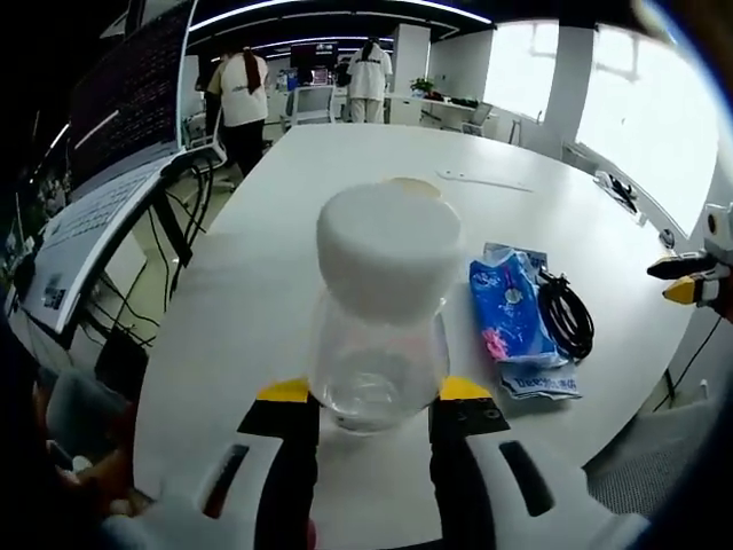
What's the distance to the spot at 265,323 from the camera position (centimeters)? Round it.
22 cm or so.

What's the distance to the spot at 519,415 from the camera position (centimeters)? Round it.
16 cm or so.

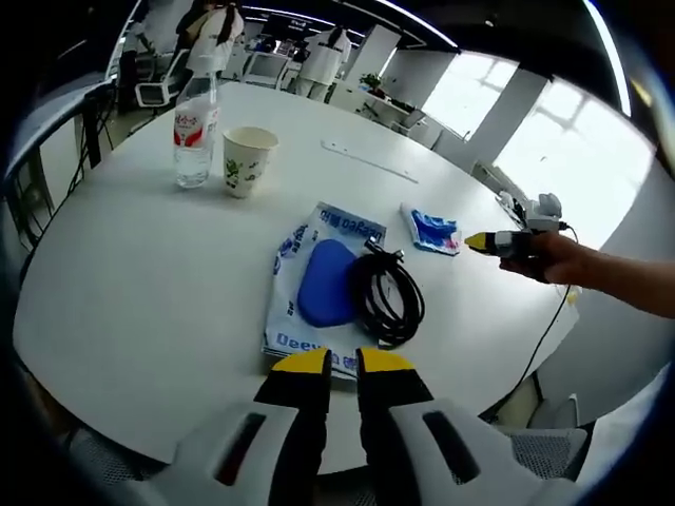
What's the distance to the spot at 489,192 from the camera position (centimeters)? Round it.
124 cm or so.

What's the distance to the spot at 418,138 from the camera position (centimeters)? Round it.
317 cm or so.

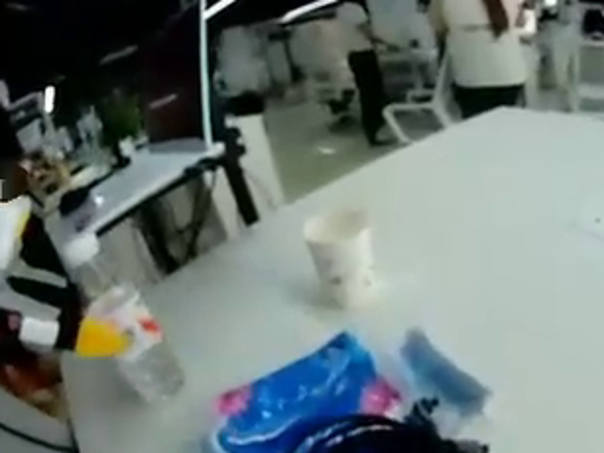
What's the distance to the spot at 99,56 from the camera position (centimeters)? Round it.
423 cm or so.

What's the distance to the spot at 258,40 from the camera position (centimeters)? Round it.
479 cm or so.

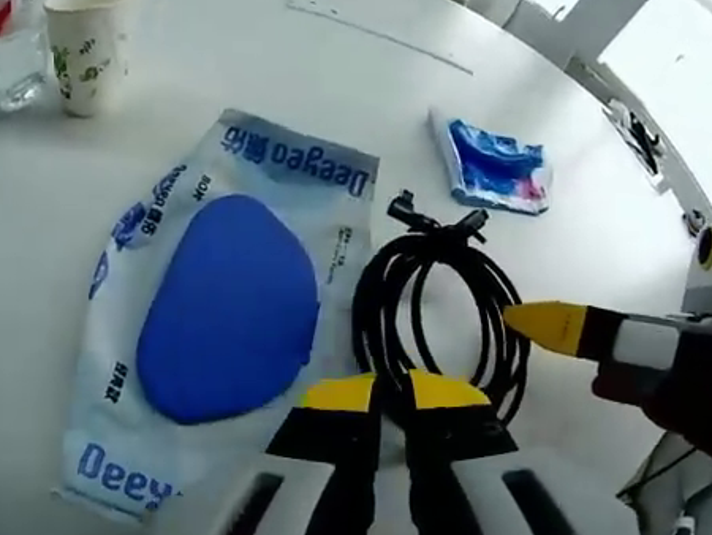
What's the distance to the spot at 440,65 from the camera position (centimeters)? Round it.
38 cm or so.

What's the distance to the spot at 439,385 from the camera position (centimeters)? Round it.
10 cm or so.

